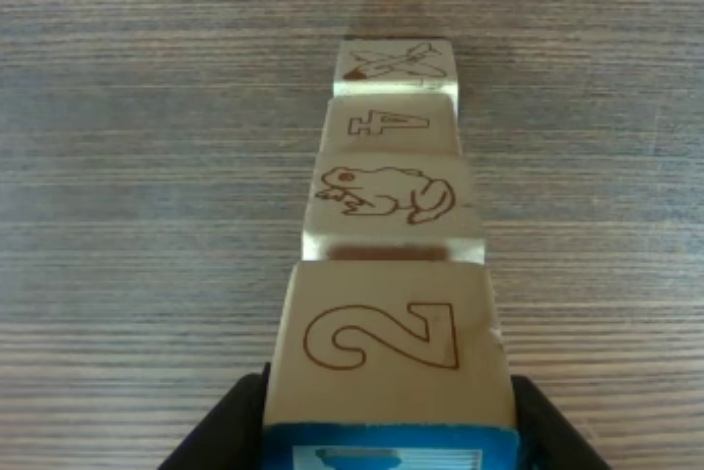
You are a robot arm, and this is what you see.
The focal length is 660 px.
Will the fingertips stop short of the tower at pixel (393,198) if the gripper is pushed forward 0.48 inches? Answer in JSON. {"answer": true}
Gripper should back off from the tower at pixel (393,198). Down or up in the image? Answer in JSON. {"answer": "down"}
